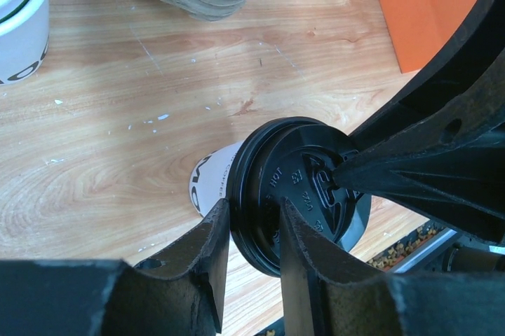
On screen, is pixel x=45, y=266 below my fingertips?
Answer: yes
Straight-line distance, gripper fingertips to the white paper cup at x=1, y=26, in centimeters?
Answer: approx. 12.1 centimeters
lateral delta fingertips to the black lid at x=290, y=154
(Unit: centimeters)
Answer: 1.8 centimeters right
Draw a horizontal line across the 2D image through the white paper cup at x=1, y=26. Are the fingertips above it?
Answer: no
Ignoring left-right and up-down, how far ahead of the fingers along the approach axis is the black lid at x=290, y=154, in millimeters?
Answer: approx. 21 millimeters
